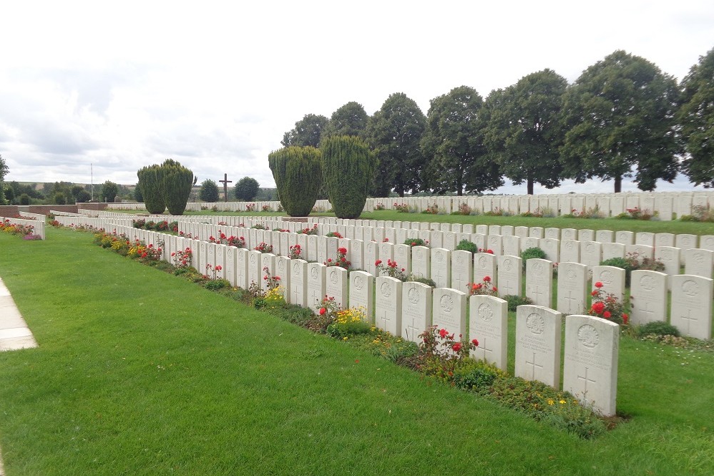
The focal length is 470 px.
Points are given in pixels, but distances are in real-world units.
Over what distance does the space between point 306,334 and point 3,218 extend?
82.2ft

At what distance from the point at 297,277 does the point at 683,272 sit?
7577mm

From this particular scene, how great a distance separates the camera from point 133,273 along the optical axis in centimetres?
1101

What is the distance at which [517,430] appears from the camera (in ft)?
12.3

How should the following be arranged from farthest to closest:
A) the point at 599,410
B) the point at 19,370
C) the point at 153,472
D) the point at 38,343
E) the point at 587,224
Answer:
the point at 587,224 > the point at 38,343 > the point at 19,370 > the point at 599,410 > the point at 153,472

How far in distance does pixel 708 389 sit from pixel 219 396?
460 cm

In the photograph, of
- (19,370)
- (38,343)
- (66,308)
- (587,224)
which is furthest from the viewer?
(587,224)

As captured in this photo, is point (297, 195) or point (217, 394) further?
point (297, 195)

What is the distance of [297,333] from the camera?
630cm

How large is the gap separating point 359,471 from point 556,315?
2.35m

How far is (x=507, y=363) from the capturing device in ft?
16.8

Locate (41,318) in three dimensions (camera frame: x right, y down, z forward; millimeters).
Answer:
(-4767, 1212, 7097)

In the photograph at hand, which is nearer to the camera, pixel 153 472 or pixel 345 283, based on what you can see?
pixel 153 472

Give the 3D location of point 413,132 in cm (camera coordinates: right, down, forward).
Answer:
(501, -934, 4138)

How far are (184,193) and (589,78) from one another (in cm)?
2760

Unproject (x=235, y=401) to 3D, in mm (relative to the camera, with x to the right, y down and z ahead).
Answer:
(-1100, 1471, 4230)

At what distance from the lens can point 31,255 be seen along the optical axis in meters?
13.9

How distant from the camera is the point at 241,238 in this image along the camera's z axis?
14.6 m

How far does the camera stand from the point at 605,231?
37.6 ft

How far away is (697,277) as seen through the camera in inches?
237

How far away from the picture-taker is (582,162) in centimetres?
3061

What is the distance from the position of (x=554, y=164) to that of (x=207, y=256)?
2861cm

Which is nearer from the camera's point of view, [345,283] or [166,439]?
[166,439]
